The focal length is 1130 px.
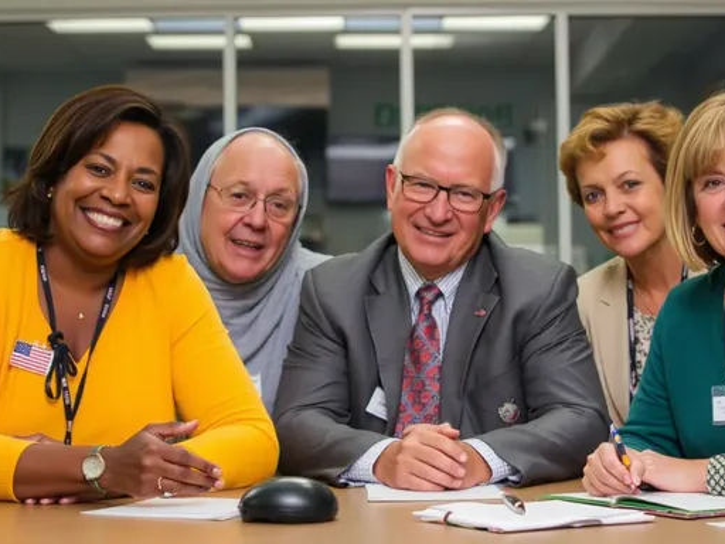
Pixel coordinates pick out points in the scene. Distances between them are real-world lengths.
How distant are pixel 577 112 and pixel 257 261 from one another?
4.51 m

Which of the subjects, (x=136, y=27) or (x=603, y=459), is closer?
(x=603, y=459)

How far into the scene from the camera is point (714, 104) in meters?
2.19

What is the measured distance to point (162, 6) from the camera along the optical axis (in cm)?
730

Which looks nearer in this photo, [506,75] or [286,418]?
[286,418]

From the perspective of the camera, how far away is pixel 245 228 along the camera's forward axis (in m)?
3.11

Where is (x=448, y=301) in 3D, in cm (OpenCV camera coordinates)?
(21, 7, 274)

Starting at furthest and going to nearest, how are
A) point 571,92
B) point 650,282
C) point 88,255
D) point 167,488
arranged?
point 571,92 > point 650,282 > point 88,255 > point 167,488

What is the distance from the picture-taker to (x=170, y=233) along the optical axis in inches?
99.5

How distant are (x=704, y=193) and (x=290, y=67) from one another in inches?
219

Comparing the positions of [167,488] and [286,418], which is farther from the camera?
[286,418]

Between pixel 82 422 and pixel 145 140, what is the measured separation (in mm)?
602

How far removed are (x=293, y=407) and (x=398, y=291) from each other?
0.38m

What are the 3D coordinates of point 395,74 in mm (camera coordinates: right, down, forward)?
(217, -1287, 7392)

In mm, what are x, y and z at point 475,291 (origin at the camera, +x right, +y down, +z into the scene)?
(268, 46, 2694)

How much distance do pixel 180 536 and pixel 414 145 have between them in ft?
4.91

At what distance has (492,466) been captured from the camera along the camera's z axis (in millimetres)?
2251

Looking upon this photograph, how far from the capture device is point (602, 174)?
310 cm

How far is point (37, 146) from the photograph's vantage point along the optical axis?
94.6 inches

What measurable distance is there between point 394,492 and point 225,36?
5706mm

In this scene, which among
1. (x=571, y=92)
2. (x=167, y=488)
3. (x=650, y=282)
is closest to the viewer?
(x=167, y=488)

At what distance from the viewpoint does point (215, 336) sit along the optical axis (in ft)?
8.05

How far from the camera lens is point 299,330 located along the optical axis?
277 cm
